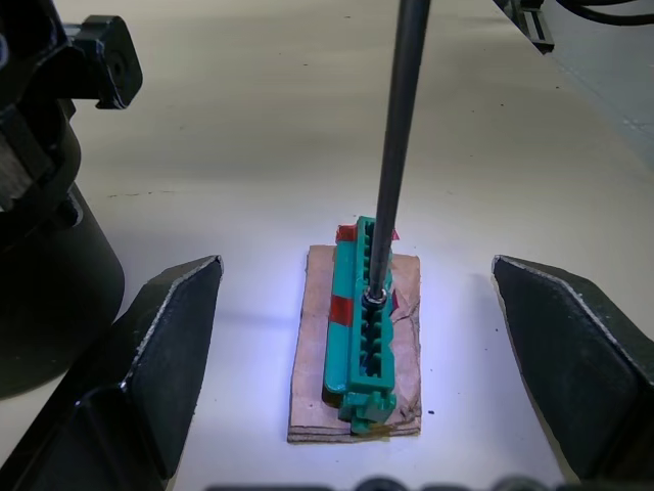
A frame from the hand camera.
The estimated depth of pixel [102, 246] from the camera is 4 inches.
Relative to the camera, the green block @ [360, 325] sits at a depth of 3 inches.
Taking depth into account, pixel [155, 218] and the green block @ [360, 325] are 3 inches apart.
